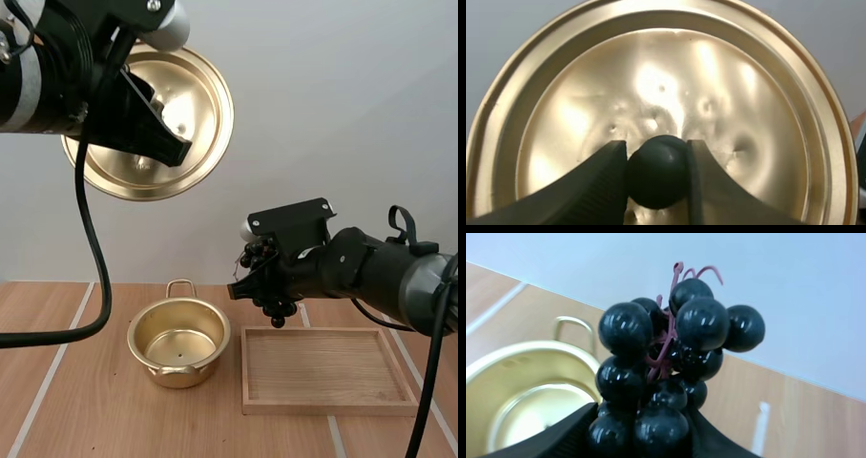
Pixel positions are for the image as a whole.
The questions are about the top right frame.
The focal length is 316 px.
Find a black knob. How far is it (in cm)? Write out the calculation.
Position in the image: (658, 173)
Edges: (657, 137), (657, 209)
Apparent size = 209 - 137 = 72 px
Actual size ≈ 2.7 cm
Depth = focal length × actual size / apparent size = 316 × 2.7 / 72 = 11.9 cm
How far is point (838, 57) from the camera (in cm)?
55.2
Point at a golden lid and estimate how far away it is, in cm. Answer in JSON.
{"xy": [669, 77], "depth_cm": 15.1}
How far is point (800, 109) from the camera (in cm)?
14.3
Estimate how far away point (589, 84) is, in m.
0.15
